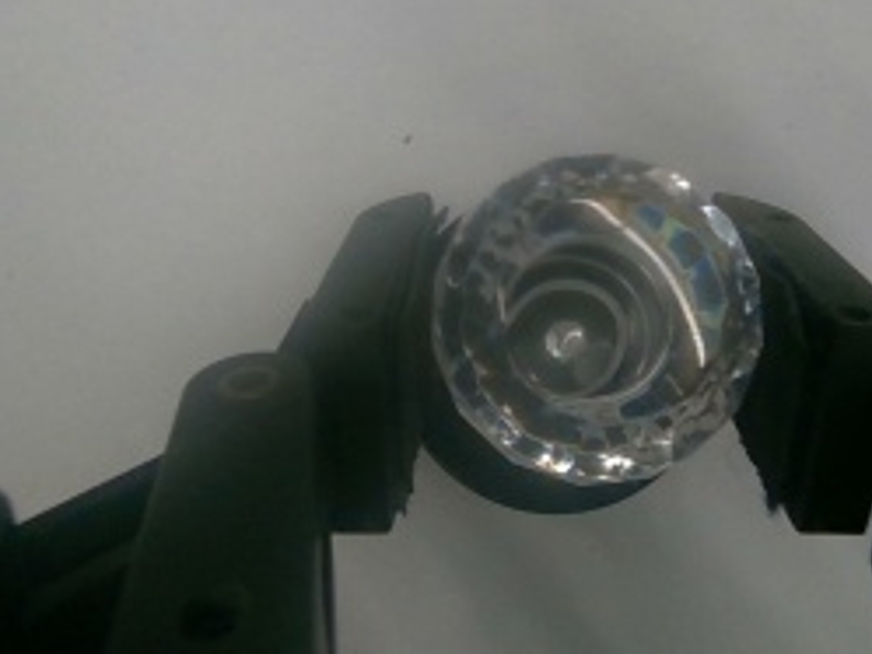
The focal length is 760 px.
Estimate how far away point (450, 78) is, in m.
0.16
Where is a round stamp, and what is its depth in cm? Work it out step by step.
Pixel: (593, 323)
Endpoints: (432, 320), (761, 320)
Size in pixels = 761 − 432 = 329 px
Physical size ≈ 3.8 cm
Distance = focal length × physical size / size in pixels = 760 × 3.8 / 329 = 8.8 cm
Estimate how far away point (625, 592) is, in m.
0.14
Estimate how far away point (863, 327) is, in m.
0.07
